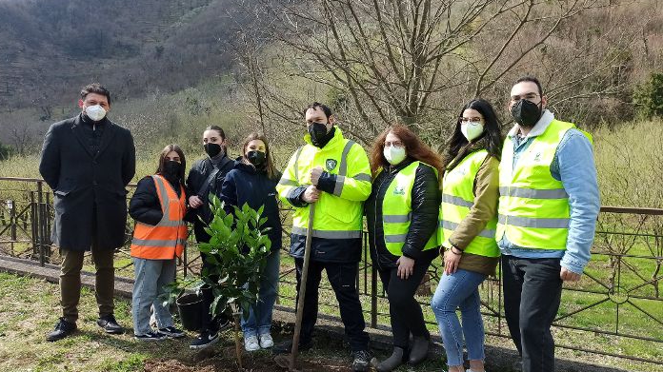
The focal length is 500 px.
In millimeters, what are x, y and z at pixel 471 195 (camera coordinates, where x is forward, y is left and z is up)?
(2977, -840, -57)

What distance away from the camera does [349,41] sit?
6.33m

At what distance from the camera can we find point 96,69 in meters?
65.5

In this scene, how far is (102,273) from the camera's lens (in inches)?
169

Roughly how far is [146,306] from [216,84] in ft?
161

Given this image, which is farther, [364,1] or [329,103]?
[329,103]

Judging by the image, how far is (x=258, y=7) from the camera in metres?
6.54

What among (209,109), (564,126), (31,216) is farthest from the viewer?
(209,109)

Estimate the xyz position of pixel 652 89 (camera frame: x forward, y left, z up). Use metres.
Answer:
(17.07, -11.11, 3.33)

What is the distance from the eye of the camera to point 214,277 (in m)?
3.55

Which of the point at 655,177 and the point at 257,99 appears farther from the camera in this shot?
the point at 655,177

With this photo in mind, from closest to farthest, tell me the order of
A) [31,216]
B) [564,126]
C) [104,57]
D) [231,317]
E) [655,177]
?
[564,126] < [231,317] < [31,216] < [655,177] < [104,57]

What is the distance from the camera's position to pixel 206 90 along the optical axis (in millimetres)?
48791

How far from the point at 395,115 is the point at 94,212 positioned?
3715 millimetres

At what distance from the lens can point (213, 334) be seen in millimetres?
3980

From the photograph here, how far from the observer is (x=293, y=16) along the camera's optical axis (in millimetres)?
6094

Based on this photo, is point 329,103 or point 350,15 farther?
point 329,103

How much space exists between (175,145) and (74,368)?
6.15 ft

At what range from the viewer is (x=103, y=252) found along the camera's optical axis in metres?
4.25

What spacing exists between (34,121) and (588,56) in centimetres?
5366

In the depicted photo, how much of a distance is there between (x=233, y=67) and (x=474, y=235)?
49876 mm

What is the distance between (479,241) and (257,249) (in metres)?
1.48

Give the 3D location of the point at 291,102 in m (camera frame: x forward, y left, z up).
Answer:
(7.15, 0.57, 1.21)
